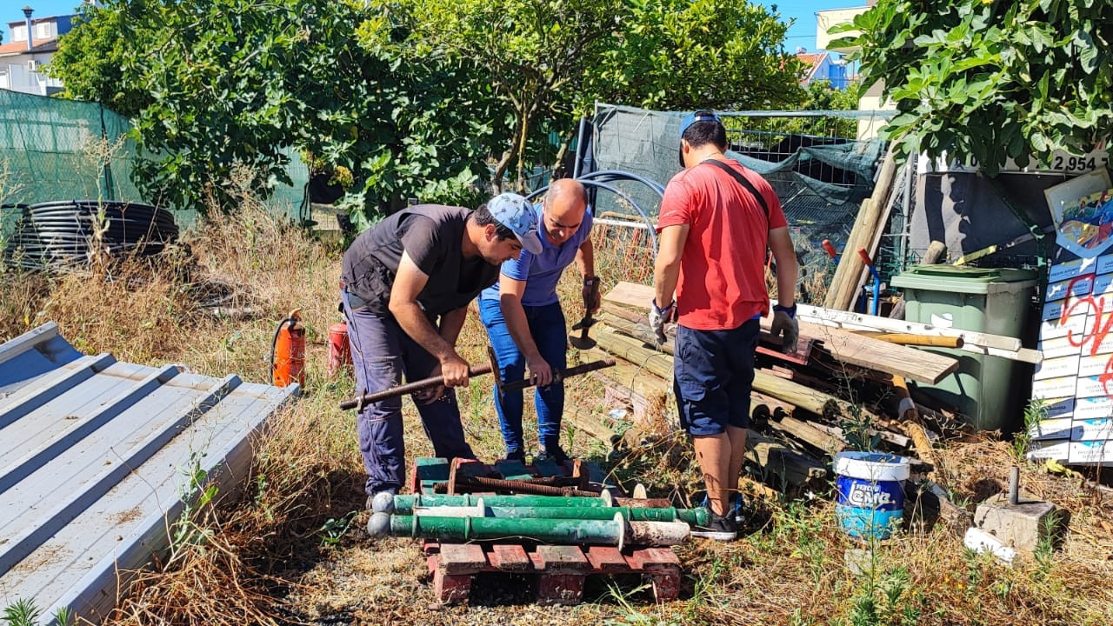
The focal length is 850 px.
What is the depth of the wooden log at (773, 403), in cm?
467.6
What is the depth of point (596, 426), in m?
5.266
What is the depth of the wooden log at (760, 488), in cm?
424.2
